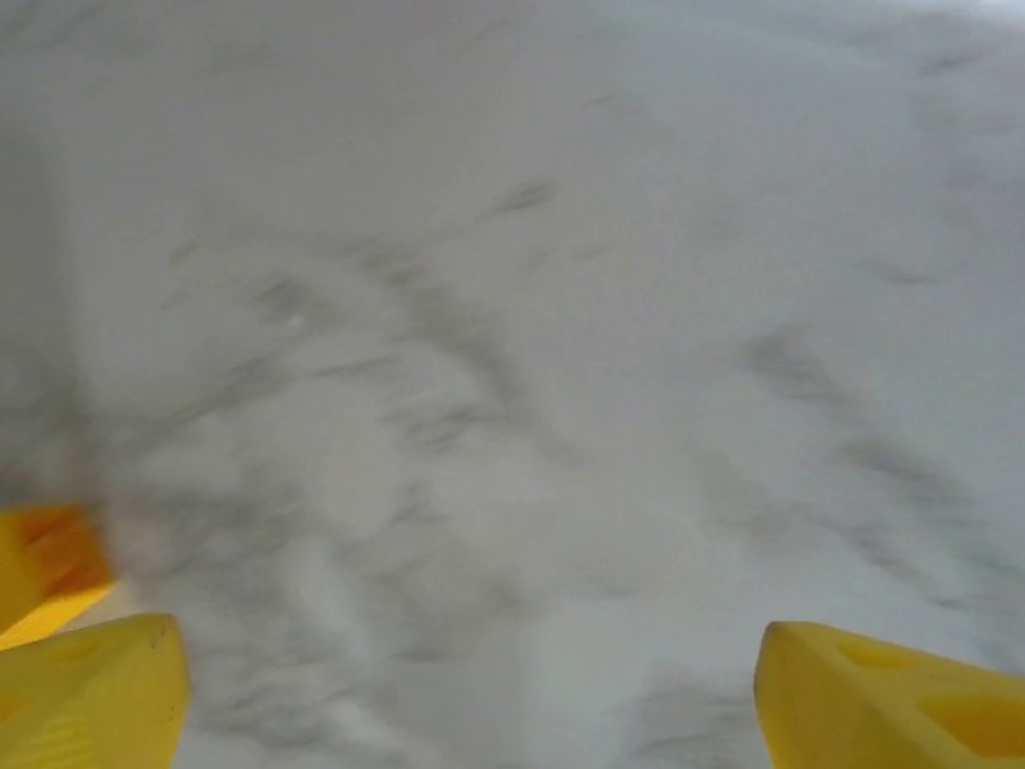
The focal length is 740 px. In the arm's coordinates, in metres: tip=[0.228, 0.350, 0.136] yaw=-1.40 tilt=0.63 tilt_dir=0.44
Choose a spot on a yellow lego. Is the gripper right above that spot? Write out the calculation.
Yellow lego: at (4, 573)
Where the gripper would land: (555, 569)
Gap right in the image ≈ -0.155 m
Gap up in the image ≈ -0.002 m
Image right, in the arm's axes = (cos(yaw), sin(yaw)) = (cos(-1.40), sin(-1.40)) = (0.170, -0.985)
Image up, in the arm's axes = (-sin(yaw), cos(yaw)) = (0.985, 0.170)
Move = gap right · image right + gap up · image up = -0.155 · (0.170, -0.985) + (-0.002) · (0.985, 0.170) = (-0.028, 0.152) m
New position = tip + move = (0.228, 0.350) + (-0.028, 0.152) = (0.200, 0.502) m
Distance to move = √((-0.028)² + 0.152²) = 0.155 m
Lined up (within 0.02 m)? 0.155 ≥ 0.02, so no
